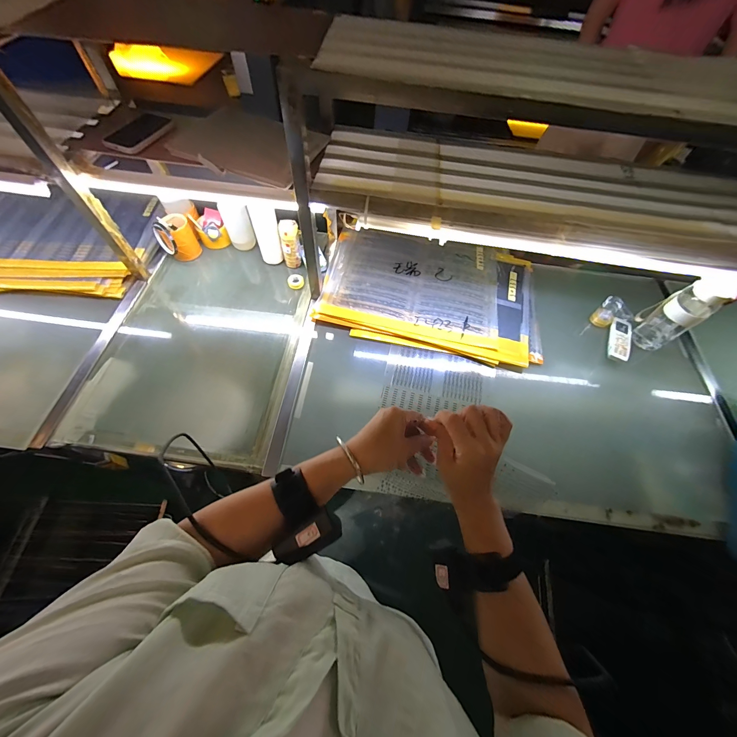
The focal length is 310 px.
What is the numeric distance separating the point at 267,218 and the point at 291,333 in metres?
0.343

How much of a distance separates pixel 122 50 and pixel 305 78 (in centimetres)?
187.2

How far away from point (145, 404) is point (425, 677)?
78.0 cm

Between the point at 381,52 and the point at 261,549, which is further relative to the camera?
the point at 381,52

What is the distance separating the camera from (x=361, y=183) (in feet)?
2.176

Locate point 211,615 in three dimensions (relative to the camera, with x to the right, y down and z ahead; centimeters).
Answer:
(-11.2, 17.7, 22.2)

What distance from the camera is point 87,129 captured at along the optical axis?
70.2 centimetres

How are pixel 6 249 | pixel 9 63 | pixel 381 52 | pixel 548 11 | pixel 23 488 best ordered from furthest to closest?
pixel 548 11 → pixel 23 488 → pixel 6 249 → pixel 9 63 → pixel 381 52

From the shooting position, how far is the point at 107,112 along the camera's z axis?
763 millimetres

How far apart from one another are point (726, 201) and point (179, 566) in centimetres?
114.1

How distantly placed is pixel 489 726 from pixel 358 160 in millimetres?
943

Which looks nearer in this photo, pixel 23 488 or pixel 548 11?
pixel 23 488

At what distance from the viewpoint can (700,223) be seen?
614 millimetres

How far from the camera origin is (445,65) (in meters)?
0.527

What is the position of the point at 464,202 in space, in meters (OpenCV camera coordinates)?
(0.195, -0.337, 0.630)

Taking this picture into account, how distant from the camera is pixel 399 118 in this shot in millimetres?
1368

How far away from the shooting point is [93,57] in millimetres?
706

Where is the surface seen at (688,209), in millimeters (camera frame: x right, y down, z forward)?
(668, -331, 645)

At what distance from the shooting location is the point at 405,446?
40.0 cm

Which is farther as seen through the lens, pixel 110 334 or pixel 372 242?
pixel 372 242

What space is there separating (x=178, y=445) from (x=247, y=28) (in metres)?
1.908

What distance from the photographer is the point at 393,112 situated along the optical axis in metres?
1.367

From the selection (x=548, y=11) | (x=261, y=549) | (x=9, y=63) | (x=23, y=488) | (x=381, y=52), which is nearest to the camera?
(x=261, y=549)
